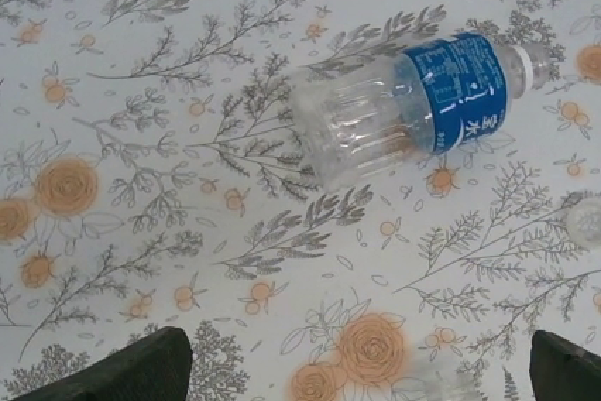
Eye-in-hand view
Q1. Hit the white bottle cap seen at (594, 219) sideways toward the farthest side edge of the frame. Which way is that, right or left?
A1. left

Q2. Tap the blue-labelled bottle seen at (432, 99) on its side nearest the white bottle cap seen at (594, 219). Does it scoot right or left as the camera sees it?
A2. left

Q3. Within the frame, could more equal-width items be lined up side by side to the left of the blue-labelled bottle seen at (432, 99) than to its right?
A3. yes

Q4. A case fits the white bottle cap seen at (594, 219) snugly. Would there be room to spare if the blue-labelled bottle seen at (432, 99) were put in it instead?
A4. no

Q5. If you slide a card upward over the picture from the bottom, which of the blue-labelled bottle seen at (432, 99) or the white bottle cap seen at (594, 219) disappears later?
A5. the blue-labelled bottle

